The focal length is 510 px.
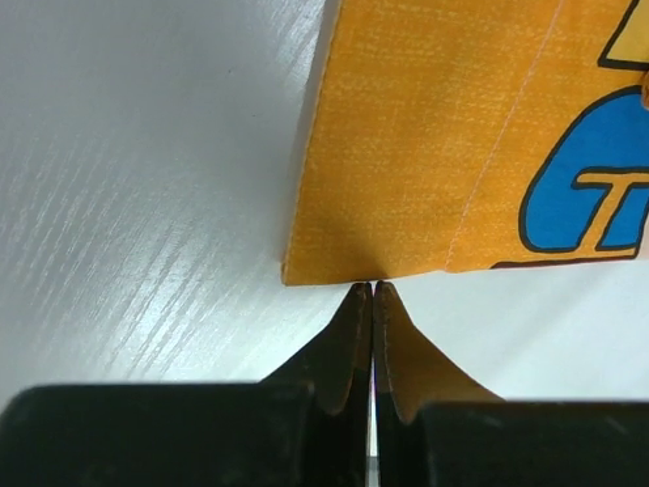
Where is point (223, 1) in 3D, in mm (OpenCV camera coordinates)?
(-18, -42, 89)

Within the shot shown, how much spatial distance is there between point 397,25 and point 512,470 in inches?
3.54

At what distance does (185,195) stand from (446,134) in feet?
0.20

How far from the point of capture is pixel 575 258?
6.84 inches

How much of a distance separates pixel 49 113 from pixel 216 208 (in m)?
0.04

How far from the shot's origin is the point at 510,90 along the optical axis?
0.383ft

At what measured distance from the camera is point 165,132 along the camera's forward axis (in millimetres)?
104

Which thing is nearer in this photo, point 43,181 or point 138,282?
point 43,181

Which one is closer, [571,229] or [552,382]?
[571,229]

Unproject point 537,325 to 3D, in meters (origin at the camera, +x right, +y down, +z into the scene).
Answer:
(0.087, 0.033, 0.203)

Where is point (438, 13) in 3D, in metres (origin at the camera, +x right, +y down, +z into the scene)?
(0.023, -0.046, 0.099)

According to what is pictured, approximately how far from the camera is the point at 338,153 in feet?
0.38

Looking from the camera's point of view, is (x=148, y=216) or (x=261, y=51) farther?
(x=148, y=216)

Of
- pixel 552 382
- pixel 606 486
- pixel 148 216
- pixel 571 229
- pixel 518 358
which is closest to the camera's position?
pixel 606 486

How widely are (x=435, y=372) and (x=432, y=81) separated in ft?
0.21

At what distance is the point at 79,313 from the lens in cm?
13.3

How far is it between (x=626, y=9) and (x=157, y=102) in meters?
0.10

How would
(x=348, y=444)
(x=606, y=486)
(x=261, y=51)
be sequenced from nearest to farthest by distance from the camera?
(x=606, y=486) < (x=348, y=444) < (x=261, y=51)

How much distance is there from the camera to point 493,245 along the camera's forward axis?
0.15 m

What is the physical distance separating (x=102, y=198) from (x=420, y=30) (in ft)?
0.25

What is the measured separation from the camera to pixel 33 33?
8.6 centimetres

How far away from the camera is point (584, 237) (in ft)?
0.54

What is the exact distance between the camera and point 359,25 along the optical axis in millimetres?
97
